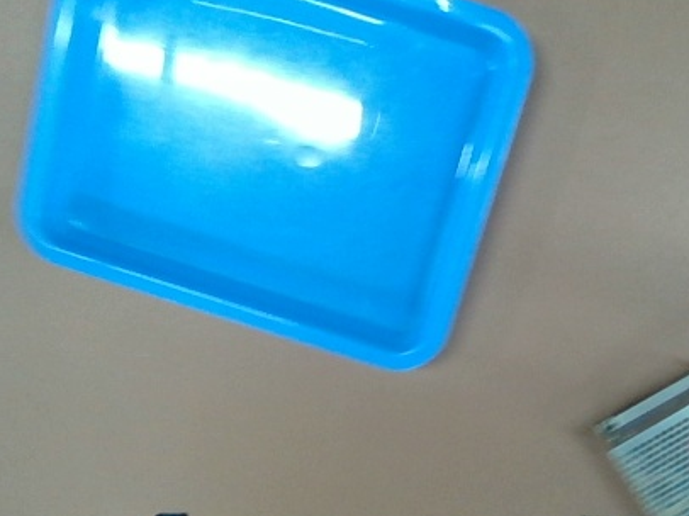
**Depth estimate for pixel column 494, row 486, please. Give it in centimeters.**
52.1 centimeters from the camera.

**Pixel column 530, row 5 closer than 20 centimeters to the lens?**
No

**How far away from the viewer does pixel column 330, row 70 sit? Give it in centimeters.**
The camera is 49.9 centimeters from pixel column 330, row 70.

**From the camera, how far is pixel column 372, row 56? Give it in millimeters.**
That's 492 millimeters.

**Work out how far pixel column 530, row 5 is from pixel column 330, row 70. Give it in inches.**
Roughly 6.0 inches in a straight line.

